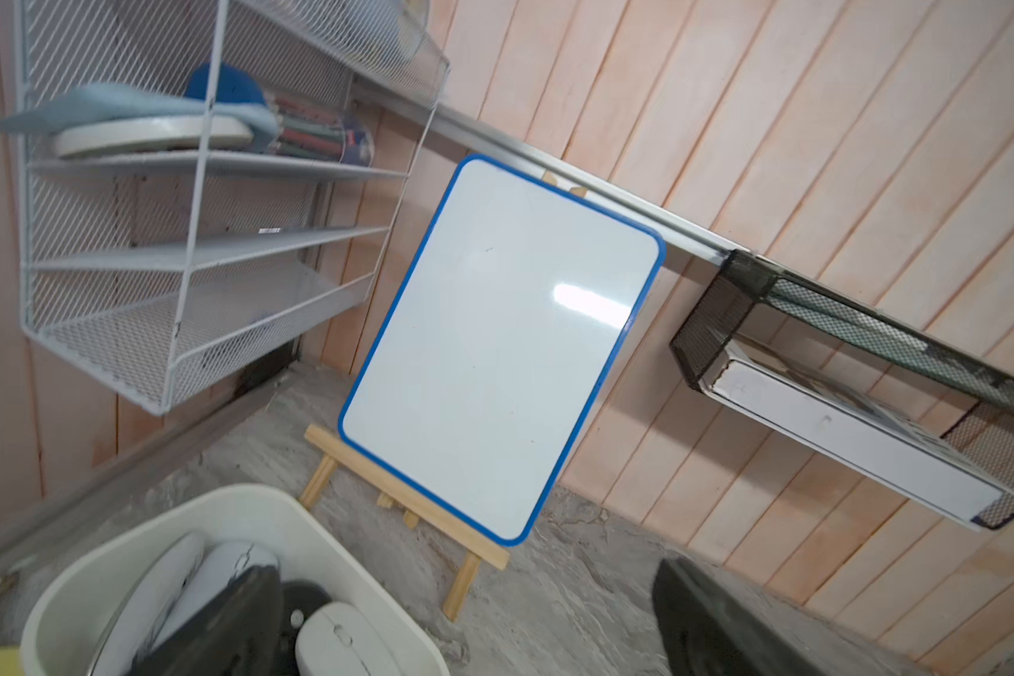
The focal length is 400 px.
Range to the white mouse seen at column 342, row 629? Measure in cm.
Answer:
30.0cm
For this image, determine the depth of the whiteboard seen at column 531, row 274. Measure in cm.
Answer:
36.0cm
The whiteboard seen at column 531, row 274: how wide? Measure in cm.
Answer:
20.2cm
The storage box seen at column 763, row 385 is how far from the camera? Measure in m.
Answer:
0.362m
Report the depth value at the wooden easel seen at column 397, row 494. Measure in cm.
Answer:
35.6cm
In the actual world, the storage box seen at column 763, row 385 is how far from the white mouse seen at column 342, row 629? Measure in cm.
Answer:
40.6cm
